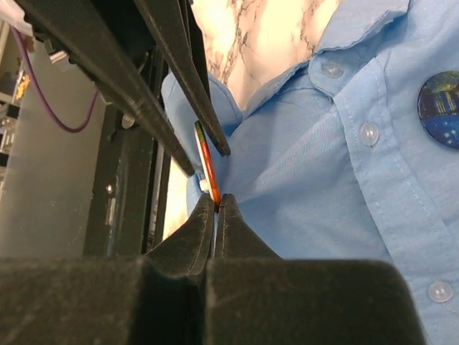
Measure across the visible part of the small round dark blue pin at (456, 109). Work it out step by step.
True size: about 4.6 cm
Opposite edges: (456, 71), (456, 149)
Apparent size = 149 - 71 = 78 px
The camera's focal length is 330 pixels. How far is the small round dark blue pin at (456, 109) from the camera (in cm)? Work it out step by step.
Depth = focal length * true size / apparent size = 330 * 4.6 / 78 = 19.5 cm
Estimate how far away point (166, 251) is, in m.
0.084
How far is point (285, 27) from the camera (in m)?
0.329
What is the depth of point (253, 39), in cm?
35.2
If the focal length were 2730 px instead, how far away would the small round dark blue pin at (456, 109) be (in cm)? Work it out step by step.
Depth = focal length * true size / apparent size = 2730 * 4.6 / 78 = 161.0 cm
